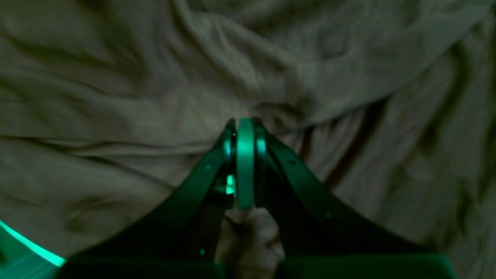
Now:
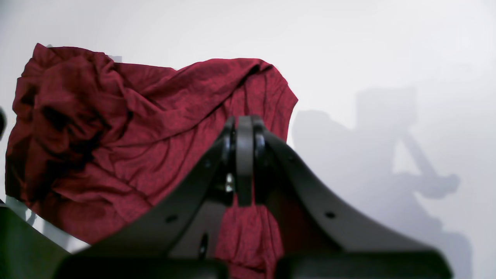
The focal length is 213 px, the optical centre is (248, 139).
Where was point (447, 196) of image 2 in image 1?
out of view
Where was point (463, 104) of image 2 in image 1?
out of view
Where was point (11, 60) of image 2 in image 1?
out of view
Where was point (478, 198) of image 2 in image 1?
out of view
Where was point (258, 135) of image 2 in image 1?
on the gripper
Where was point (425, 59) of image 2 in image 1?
out of view
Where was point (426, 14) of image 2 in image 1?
out of view
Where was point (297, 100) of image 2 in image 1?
out of view
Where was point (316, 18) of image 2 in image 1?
out of view
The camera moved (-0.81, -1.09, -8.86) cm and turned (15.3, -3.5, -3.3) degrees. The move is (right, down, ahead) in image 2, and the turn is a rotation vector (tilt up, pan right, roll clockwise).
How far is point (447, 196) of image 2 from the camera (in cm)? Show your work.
In image 1: out of view, so can't triangulate
Depth: about 17.6 cm
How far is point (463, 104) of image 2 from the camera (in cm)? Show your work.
In image 1: out of view, so can't triangulate
Depth: about 17.8 cm
